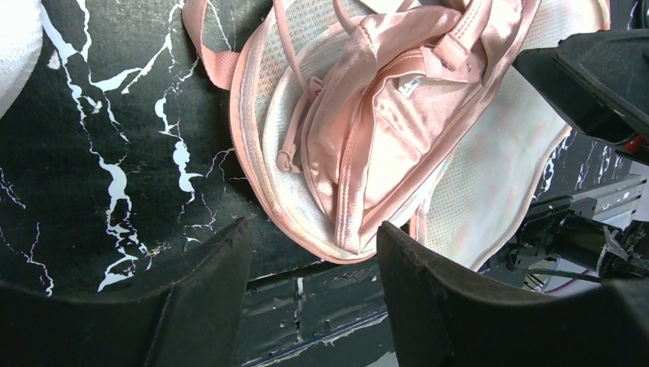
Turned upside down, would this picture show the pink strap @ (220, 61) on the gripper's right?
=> Yes
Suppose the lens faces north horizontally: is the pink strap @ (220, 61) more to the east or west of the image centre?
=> West
